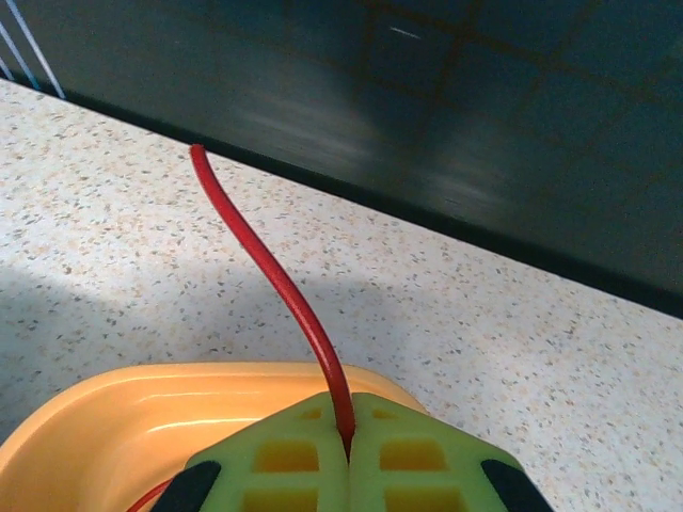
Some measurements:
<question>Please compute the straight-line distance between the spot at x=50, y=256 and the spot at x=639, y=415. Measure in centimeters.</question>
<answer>Looks like 35.0 cm.</answer>
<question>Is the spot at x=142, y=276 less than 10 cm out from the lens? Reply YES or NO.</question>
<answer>NO</answer>
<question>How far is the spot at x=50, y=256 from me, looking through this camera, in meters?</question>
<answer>I'd estimate 0.232 m.</answer>
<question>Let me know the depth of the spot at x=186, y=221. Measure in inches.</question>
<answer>It's about 9.9 in away.</answer>
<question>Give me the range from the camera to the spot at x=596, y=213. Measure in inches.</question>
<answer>I'd estimate 9.0 in.</answer>
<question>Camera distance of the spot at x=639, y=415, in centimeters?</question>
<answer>Depth: 24.2 cm.</answer>
